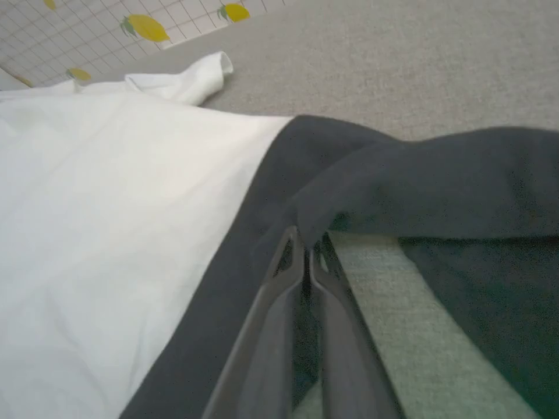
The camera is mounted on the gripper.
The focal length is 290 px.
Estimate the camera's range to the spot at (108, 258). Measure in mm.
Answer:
159
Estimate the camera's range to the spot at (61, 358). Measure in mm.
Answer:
144
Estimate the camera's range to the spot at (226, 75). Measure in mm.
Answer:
207
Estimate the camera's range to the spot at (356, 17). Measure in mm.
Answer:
185
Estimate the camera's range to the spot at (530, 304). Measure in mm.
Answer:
81
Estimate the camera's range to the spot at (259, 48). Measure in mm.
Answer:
209
